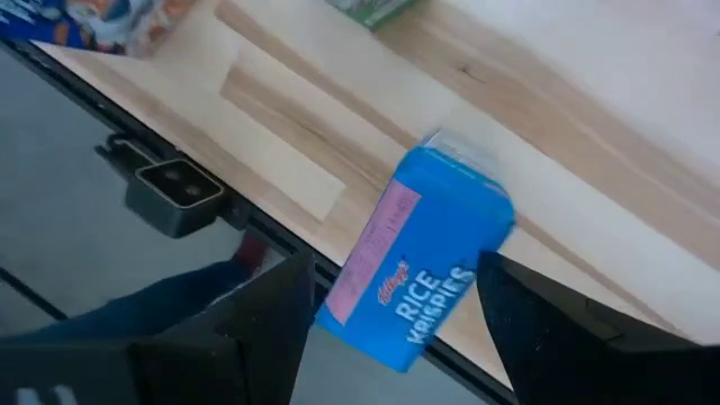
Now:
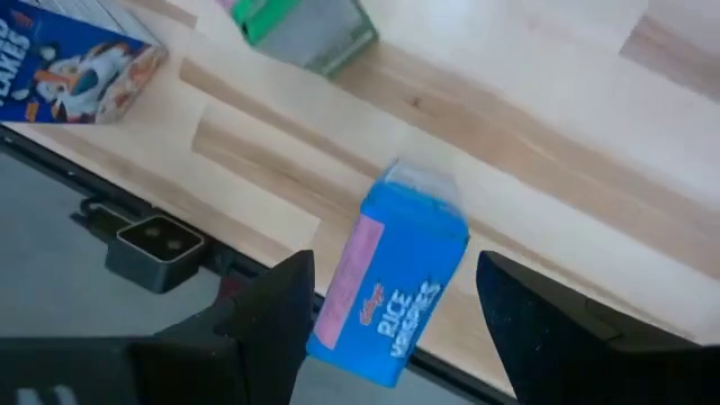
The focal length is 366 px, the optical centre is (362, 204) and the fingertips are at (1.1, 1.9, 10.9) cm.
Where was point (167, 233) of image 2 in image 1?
[186, 178]
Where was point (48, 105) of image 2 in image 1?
[78, 28]
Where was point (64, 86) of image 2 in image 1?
[95, 10]
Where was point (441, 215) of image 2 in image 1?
[485, 193]
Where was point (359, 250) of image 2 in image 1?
[387, 221]
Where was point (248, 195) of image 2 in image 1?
[271, 148]
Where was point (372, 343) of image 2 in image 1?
[389, 325]
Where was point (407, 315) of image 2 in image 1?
[432, 300]
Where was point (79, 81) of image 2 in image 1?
[110, 6]
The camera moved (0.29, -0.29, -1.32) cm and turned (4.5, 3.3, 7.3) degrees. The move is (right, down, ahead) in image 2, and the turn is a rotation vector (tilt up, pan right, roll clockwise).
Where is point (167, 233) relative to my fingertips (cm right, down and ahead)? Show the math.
Match in image 1: (186, 178)
Lens distortion: small
Corrected for the turn = (186, 178) rotated by (-4.5, -3.3, -7.3) degrees = (159, 231)
Disparity in x = 159 - 167 = -8 px, too small to triangulate
Depth by eye ≈ 25.5 cm
Right of the camera = (x - centre x) × depth / focal length = (167 - 362) × 25.5 / 366 = -13.6 cm
Down from the camera = (y - centre y) × depth / focal length = (233 - 204) × 25.5 / 366 = 2.0 cm
From the fingertips = (right, down, depth) - fingertips = (-13.6, 2.0, 25.5) - (1.1, 1.9, 10.9) = (-14.7, 0.1, 14.6) cm
Between the fingers? no
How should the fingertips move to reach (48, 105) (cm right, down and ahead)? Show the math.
Match in image 1: (78, 28)
Lens distortion: small
Corrected for the turn = (78, 28) rotated by (-4.5, -3.3, -7.3) degrees = (33, 93)
Disparity in x = 33 - 48 = -15 px
Pixels from centre = 33 - 362 = -329 px
Depth = (focal length × move right - pixels from centre × move ahead) / disparity = (366 × 0.29 - (-329) × (-1.32)) / (-15) = (106.14 - 434.28) / (-15) = -328.14 / (-15) = 21.9 cm
Right of the camera ≈ -19.0 cm
Down from the camera ≈ -6.0 cm
From the fingertips = (right, down, depth) - fingertips = (-19.0, -6.0, 21.9) - (1.1, 1.9, 10.9) = (-20.1, -7.9, 11.0) cm
Between the fingers? no
